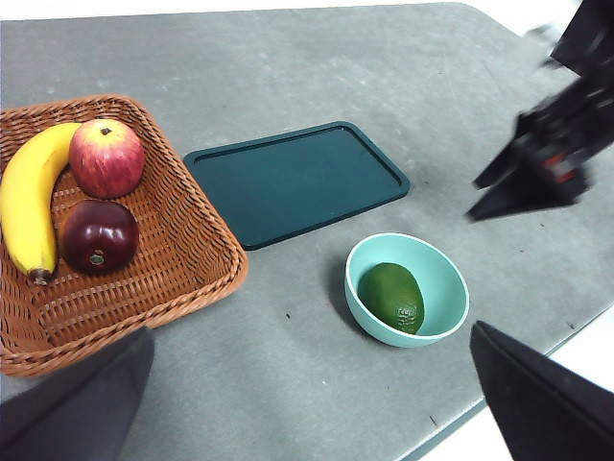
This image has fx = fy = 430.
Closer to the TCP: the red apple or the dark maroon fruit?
The answer is the dark maroon fruit.
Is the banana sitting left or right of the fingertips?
I'd say left.
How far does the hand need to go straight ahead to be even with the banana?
Close to 0.270 m.
